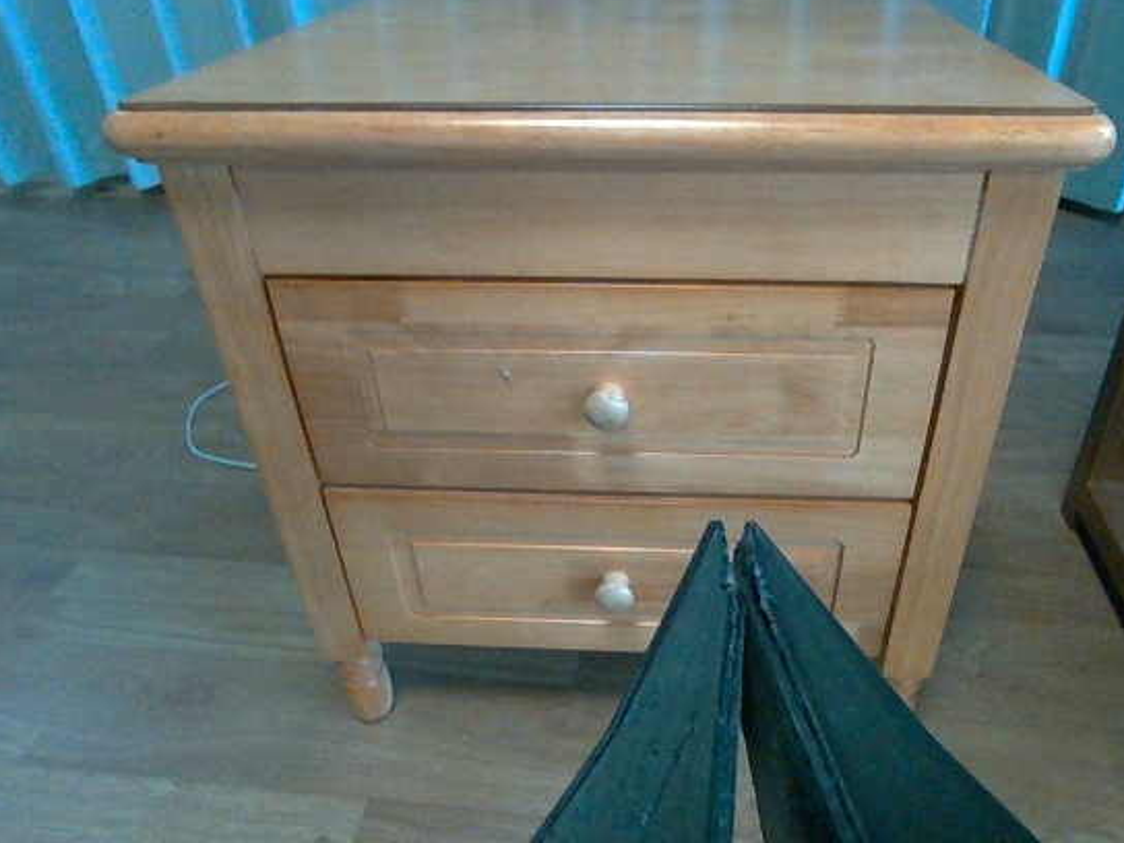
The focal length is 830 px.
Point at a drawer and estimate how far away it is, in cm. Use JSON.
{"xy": [748, 389], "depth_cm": 46.4}
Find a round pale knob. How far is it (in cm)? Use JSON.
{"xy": [614, 596], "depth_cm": 53.6}
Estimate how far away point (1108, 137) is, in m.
0.375
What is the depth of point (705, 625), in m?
0.079
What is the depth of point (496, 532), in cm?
53.3
